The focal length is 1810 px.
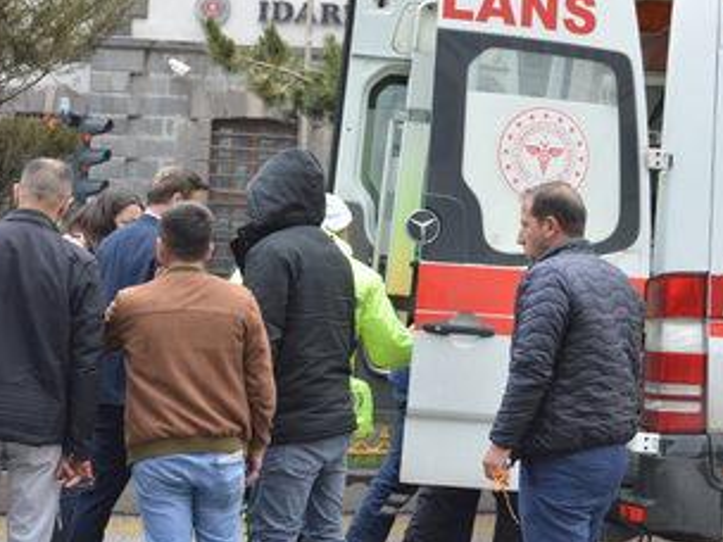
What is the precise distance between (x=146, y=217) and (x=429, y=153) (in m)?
1.32

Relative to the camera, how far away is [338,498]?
688 cm

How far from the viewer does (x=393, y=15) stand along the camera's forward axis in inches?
373

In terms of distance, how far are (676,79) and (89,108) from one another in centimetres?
1354

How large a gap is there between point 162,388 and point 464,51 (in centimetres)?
204

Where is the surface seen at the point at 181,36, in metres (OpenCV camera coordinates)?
(-1.99, -2.60, 19.97)

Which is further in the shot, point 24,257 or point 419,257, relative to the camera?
point 419,257

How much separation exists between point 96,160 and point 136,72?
4.58 meters

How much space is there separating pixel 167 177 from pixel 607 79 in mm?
1893

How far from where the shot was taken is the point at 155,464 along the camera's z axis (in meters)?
6.25

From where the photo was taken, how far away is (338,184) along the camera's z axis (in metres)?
9.87

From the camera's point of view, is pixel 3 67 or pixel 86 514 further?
pixel 3 67

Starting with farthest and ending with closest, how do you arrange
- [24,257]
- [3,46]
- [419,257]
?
[3,46], [419,257], [24,257]

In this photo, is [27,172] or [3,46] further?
[3,46]

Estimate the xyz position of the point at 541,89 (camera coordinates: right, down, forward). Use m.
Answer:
(0.73, -0.74, 7.42)

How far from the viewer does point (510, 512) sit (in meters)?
7.36

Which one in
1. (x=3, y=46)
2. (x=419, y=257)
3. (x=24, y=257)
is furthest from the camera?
(x=3, y=46)

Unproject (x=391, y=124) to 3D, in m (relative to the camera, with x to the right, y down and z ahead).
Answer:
(0.16, -0.79, 9.80)

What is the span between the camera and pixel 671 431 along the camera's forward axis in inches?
280

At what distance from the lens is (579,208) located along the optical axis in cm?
614

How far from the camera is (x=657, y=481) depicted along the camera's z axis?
712 centimetres

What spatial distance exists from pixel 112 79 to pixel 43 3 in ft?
11.6

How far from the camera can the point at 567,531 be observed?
595cm
